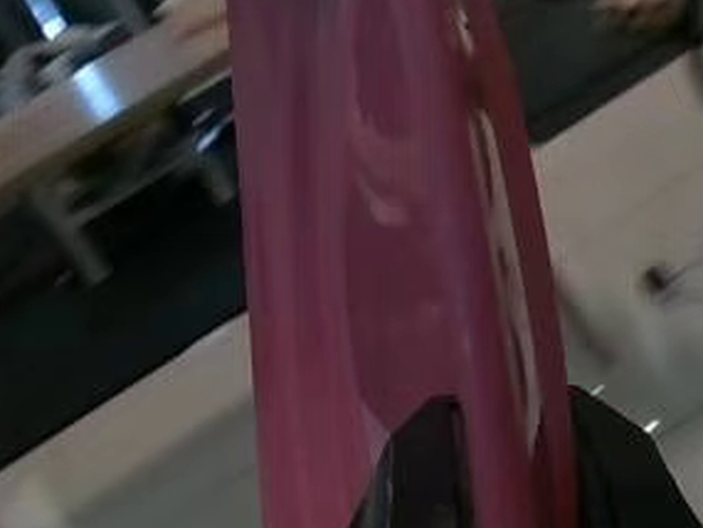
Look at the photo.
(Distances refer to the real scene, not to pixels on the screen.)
Operator: Estimate the distance that separates pixel column 16, row 186 and pixel column 294, row 462.
Robot: around 38.1 inches
Operator: Depth estimate for pixel column 294, row 462, please.
Robot: around 7.5 inches
Operator: Report the depth value at pixel column 452, row 149.
Robot: around 2.8 inches
Operator: Pixel column 351, row 430 is how far from pixel column 452, row 149?
Robot: around 4.2 inches
Operator: Pixel column 484, row 324 — depth?
Robot: around 2.8 inches
Operator: How much farther from the camera is pixel column 16, row 186 than pixel column 630, row 507?
Robot: around 39.8 inches
Operator: how far is it pixel column 487, row 331 to pixel column 630, row 507
Robot: around 0.7 inches
Operator: distance camera pixel column 351, row 430
Robot: around 6.8 inches
